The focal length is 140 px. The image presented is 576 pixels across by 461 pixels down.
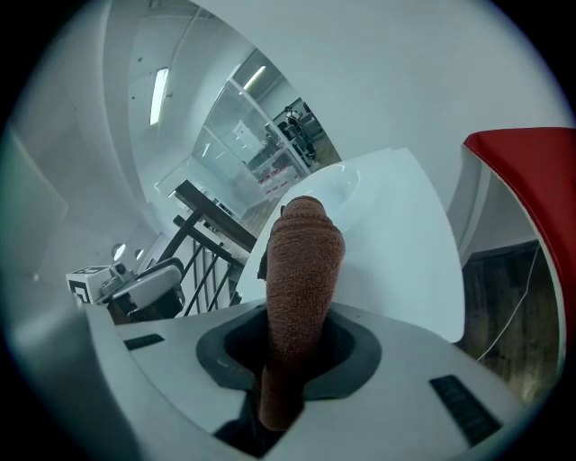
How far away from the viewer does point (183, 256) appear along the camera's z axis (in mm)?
1896

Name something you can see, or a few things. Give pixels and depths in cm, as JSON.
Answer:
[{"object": "brown cloth", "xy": [304, 262], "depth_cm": 7.0}]

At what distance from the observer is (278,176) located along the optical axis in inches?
101.39

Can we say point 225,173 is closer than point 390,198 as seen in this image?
No

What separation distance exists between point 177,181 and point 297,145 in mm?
3226

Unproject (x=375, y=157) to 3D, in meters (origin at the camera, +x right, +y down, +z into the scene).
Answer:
(0.139, -0.124, 0.185)

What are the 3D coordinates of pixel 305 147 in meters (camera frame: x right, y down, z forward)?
(0.374, -2.227, 3.178)

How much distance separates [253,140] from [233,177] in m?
1.404

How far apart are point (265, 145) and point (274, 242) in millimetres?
2961

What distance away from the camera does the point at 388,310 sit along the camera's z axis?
0.237 feet

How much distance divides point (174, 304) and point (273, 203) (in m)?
2.975

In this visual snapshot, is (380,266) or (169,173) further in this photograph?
(169,173)

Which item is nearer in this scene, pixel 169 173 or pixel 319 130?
pixel 169 173

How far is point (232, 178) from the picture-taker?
3.453 m

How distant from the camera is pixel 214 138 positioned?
2.491 metres

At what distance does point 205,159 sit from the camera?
3.109m

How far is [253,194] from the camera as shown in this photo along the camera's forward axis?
3.730m

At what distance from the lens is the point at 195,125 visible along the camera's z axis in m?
2.221
